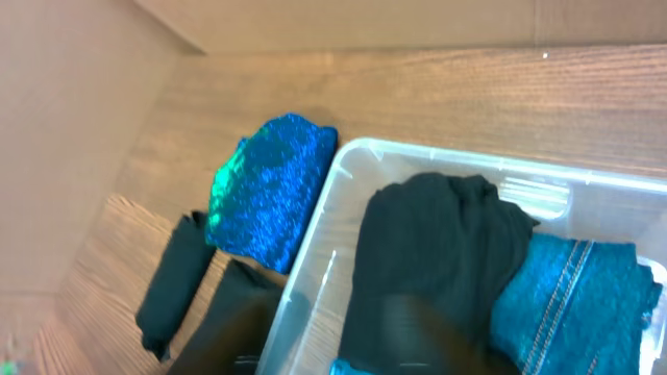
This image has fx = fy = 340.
Prompt: Which is farther out, the surface at <403, 279> or the surface at <224, 263>?
Response: surface at <224, 263>

Prompt: Which is farther out, the surface at <119, 201> or the surface at <340, 226>?
Response: surface at <119, 201>

Prompt: Which is farther out, the surface at <522, 308> or the surface at <589, 123>?
Response: surface at <589, 123>

Prompt: What's the depth of the surface at <419, 165> in this frame in centimeters? Digits only.
Response: 28.1

